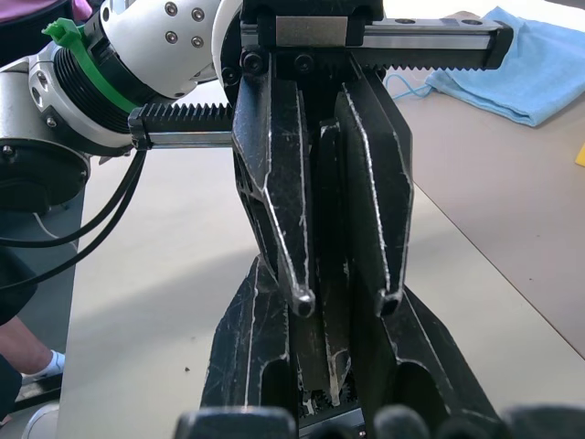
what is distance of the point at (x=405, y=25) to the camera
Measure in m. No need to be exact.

about 0.09 metres

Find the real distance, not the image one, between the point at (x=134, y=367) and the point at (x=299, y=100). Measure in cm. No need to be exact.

about 30 centimetres

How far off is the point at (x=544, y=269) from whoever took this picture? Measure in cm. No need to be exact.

about 32 centimetres

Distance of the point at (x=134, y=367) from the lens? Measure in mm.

about 299 millimetres

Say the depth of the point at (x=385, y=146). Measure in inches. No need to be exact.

about 3 inches

